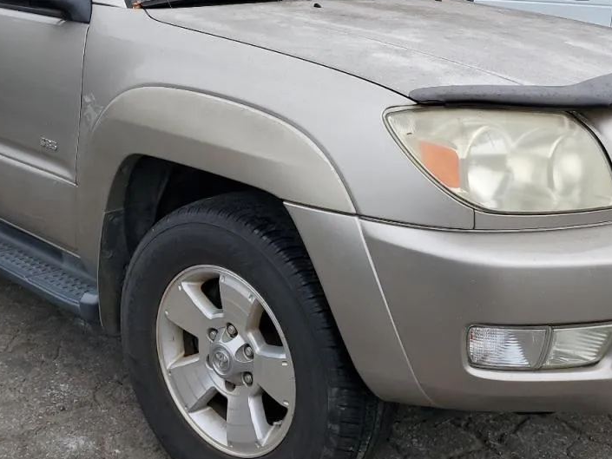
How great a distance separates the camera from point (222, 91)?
214 cm

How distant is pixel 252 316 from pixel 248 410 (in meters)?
0.27

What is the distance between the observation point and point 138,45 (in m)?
2.39

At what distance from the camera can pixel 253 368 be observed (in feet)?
7.22

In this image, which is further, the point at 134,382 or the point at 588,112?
the point at 134,382

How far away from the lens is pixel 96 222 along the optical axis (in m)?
2.56

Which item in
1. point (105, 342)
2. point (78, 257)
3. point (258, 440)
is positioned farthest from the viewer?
point (105, 342)

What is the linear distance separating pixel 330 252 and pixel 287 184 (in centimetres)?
19

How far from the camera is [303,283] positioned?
2.01 metres

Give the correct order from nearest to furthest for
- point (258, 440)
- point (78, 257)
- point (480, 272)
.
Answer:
point (480, 272) → point (258, 440) → point (78, 257)

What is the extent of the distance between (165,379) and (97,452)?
0.40 meters

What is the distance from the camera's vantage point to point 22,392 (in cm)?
297

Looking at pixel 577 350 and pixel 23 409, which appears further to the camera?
pixel 23 409

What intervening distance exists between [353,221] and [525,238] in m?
0.36

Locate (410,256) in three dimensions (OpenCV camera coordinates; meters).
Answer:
(0.22, 0.05, 1.84)

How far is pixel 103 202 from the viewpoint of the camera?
251 centimetres

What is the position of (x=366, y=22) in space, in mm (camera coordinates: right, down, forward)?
(177, -602, 2509)

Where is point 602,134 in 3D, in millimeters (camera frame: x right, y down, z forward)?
(663, -215, 1963)

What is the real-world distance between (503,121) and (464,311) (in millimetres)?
427

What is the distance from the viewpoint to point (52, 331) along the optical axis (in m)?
3.42

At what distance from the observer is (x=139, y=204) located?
8.36 feet

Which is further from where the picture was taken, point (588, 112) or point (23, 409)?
point (23, 409)

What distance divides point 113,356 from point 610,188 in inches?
77.4
